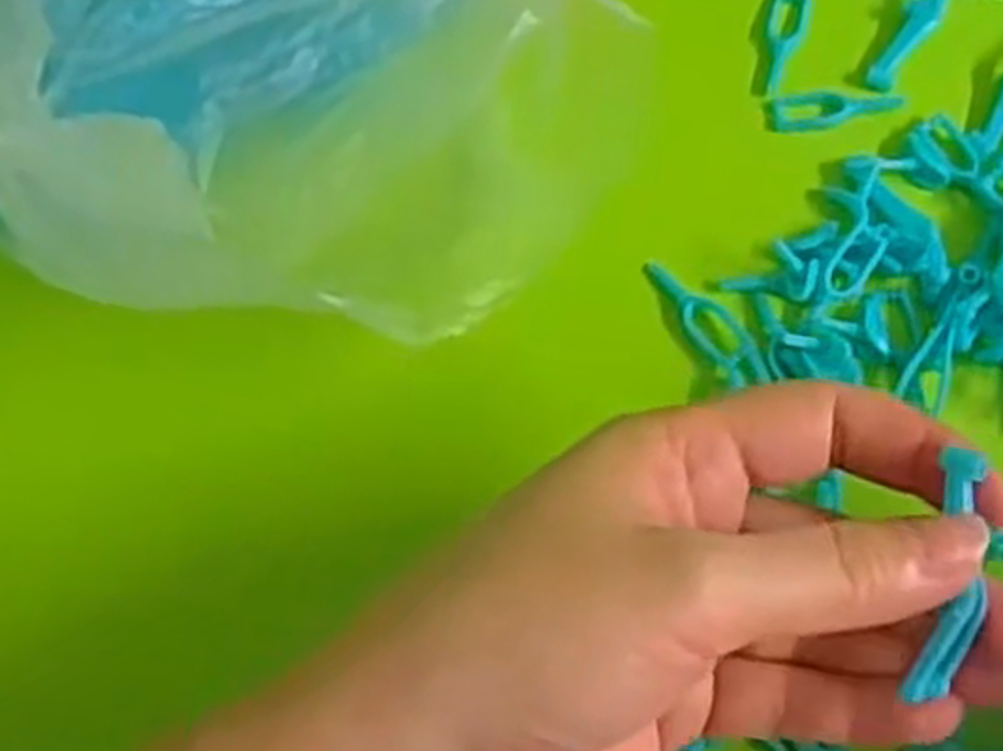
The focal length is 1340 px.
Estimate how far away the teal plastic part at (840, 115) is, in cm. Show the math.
Opposite edges: (764, 119), (903, 105)
Physical size ≈ 4.2 cm
Apparent size = √((903 − 764)² + (119 − 105)²) = 140 px
Distance = focal length × physical size / apparent size = 1340 × 4.2 / 140 = 40.2 cm
